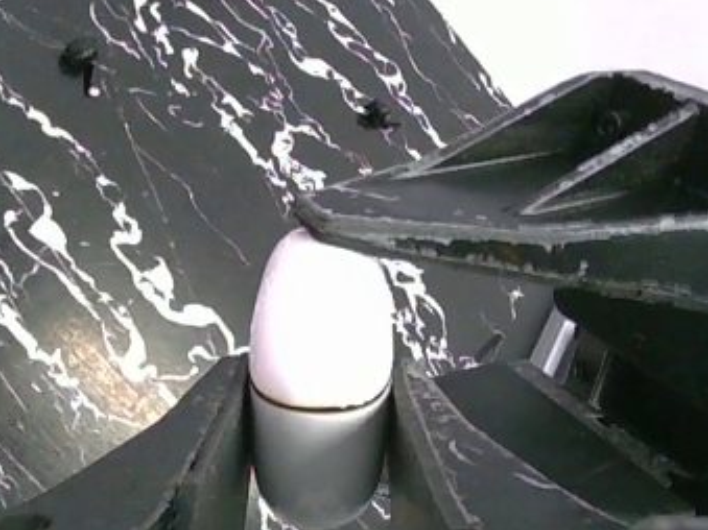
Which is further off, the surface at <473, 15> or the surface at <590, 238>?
surface at <473, 15>
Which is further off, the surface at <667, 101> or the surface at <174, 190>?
surface at <174, 190>
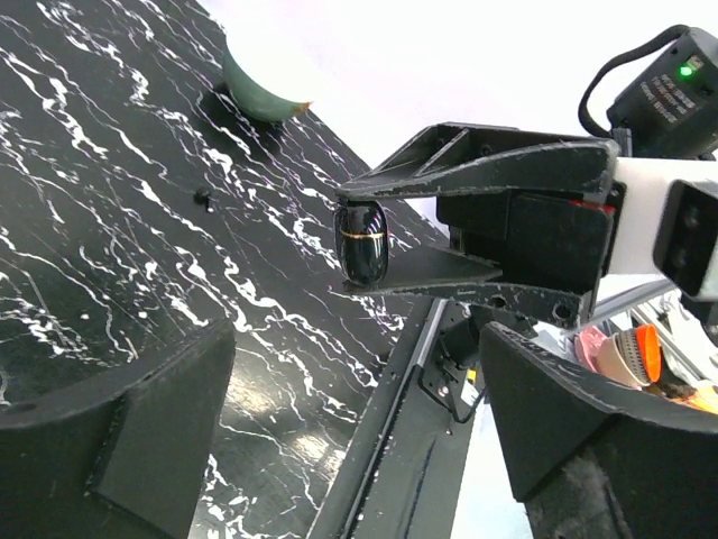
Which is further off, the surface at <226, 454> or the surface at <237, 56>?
surface at <237, 56>
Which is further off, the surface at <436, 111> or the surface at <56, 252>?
surface at <436, 111>
